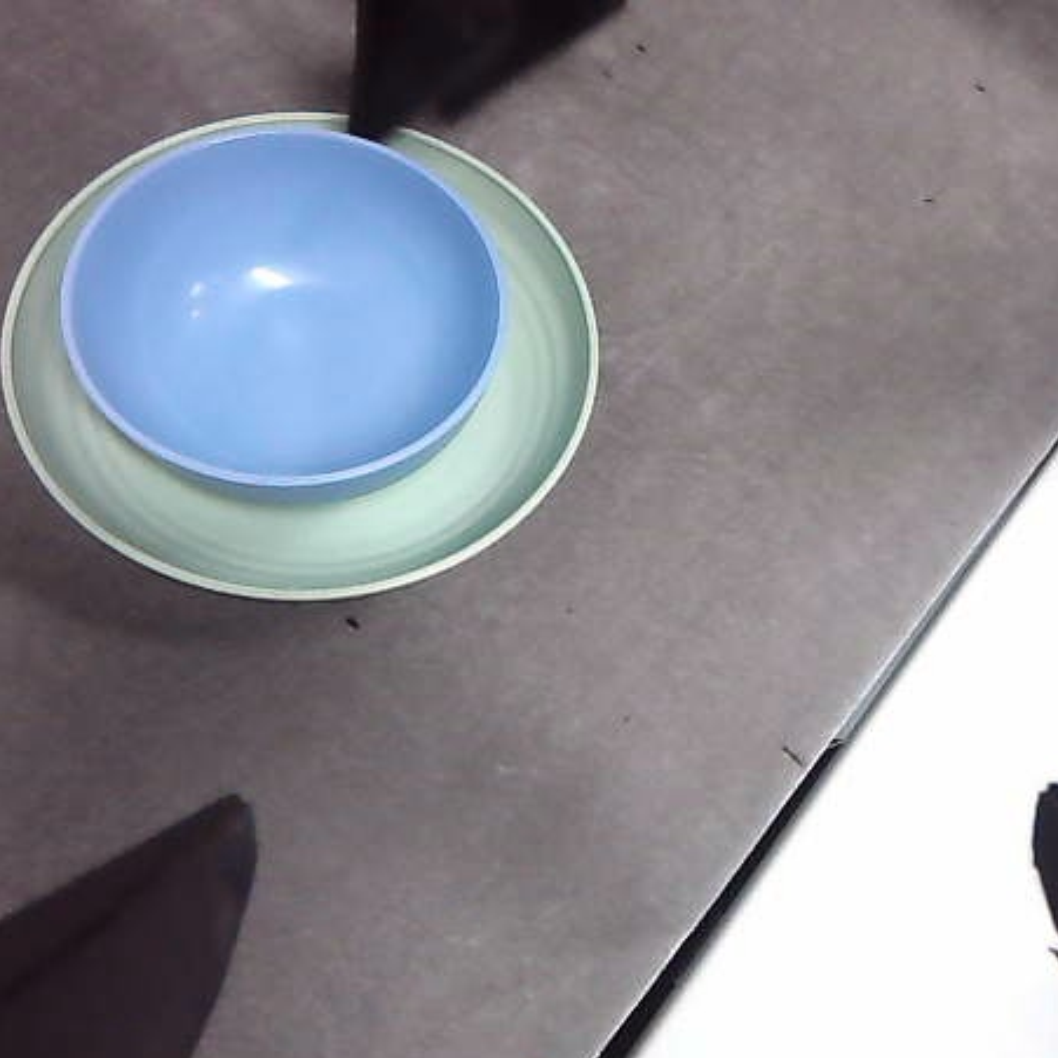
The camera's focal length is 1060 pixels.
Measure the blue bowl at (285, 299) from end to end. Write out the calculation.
Physical size ≈ 13.8 cm
Edges: (62, 314), (503, 314)
Apparent size = 503 − 62 = 441 px
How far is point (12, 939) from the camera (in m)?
0.089
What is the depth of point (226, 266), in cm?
39.2
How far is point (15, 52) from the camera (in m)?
0.432
